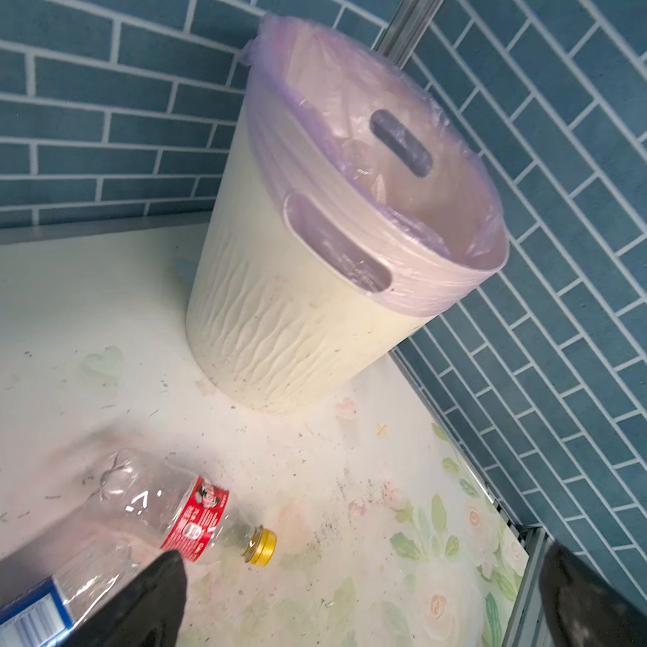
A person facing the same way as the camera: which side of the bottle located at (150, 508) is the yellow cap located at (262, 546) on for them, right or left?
right
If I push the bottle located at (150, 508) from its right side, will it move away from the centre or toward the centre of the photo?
away from the centre
